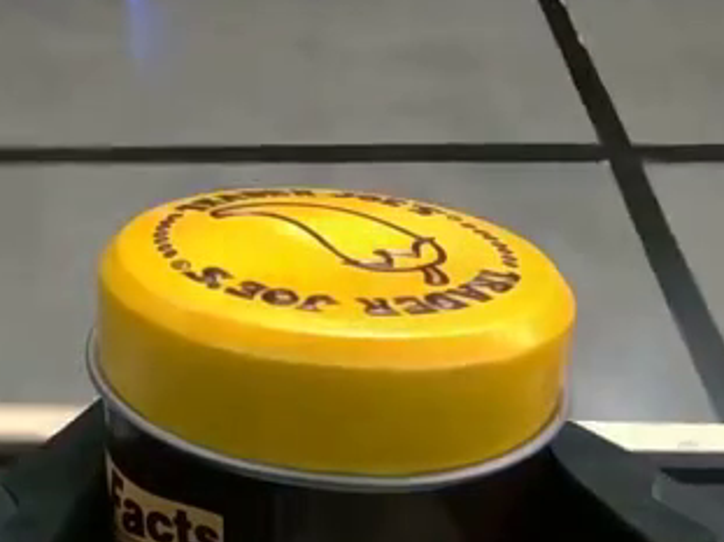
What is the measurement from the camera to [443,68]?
6.895 ft

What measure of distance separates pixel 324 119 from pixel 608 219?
69.3cm

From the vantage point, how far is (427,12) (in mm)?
2314

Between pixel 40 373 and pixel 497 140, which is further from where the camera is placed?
pixel 497 140

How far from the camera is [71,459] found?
0.075 m

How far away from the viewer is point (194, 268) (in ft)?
0.237

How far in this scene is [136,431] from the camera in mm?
70

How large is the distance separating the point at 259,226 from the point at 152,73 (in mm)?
2078

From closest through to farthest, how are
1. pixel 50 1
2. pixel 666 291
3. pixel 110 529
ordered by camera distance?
pixel 110 529 → pixel 666 291 → pixel 50 1

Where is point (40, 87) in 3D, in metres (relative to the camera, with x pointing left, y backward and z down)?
(0.861, -1.936, -0.496)

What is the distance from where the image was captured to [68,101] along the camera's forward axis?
6.239ft

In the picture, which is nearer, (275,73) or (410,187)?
(410,187)

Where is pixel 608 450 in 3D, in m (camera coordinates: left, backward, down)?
(-0.026, -0.088, 0.020)

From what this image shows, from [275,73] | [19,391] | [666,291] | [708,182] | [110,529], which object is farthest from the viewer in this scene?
[275,73]

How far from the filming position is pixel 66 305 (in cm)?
142.5

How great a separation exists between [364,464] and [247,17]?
233.9 centimetres

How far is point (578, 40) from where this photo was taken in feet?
7.381

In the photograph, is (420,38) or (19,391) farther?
(420,38)

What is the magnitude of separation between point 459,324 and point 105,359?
0.112 feet

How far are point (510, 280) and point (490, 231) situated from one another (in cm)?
1.3

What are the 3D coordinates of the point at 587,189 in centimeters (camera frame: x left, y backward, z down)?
(-48.7, -178.7, -17.9)

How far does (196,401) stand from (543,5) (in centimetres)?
250.8

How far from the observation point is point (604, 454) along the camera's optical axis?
0.086 metres
